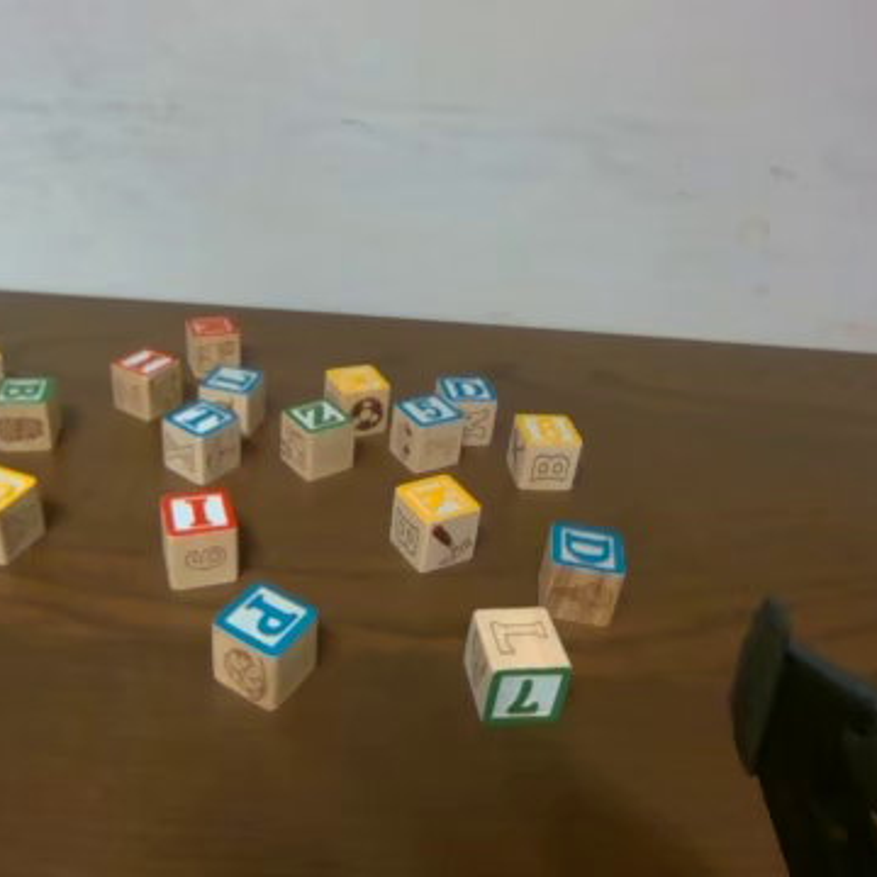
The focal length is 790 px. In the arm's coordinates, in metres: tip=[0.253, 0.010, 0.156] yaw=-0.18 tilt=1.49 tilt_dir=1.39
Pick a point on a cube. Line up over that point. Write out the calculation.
Cube: at (269, 624)
Where the gripper would land: below the image
Offset right in the image ≈ -0.021 m
Offset up in the image ≈ 0.154 m
Image right, in the arm's axes = (cos(yaw), sin(yaw)) = (cos(-0.18), sin(-0.18)) = (0.984, -0.179)
Image up, in the arm's axes = (-sin(yaw), cos(yaw)) = (0.179, 0.984)
Move = offset right × image right + offset up × image up = -0.021 × (0.984, -0.179) + 0.154 × (0.179, 0.984) = (0.007, 0.155) m
Goal = tip + move = (0.253, 0.010) + (0.007, 0.155) = (0.260, 0.165) m
Length of the move = √(0.007² + 0.155²) = 0.155 m
Already lined up (within 0.02 m)? 0.155 ≥ 0.02, so no
